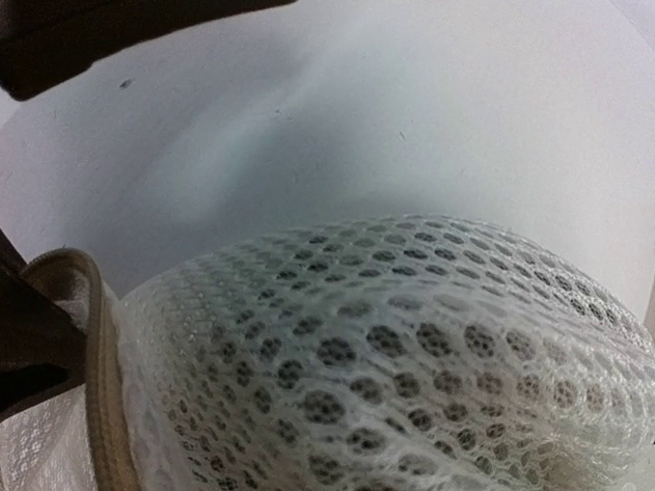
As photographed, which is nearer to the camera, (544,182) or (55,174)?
(55,174)

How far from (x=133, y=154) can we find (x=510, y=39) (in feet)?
0.625

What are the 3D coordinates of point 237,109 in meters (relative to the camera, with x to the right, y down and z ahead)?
(-0.032, -0.048, 0.118)

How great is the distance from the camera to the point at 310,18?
0.432 feet

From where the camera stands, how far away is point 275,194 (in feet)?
0.376

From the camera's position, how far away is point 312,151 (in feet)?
0.393

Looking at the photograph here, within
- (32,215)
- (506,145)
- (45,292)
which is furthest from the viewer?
(506,145)

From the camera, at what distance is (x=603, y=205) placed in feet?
0.479

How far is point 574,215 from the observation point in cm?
13.9

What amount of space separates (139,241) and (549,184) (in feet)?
0.548

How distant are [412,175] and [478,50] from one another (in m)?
0.085

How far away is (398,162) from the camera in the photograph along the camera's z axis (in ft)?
0.411

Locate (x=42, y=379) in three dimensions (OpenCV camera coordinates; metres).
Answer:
(-0.076, 0.036, 0.069)

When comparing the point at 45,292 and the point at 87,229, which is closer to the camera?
the point at 45,292

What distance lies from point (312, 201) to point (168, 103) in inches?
2.54

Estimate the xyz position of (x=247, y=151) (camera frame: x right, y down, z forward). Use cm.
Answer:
(-2.7, -3.2, 11.6)

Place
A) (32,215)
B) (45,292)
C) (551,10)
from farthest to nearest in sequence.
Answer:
(551,10) → (32,215) → (45,292)

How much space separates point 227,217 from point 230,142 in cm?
2.7

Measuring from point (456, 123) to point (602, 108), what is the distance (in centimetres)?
12.4

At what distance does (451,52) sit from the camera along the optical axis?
0.142 metres

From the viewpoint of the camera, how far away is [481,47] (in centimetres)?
14.8

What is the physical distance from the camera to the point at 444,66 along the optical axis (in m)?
0.139
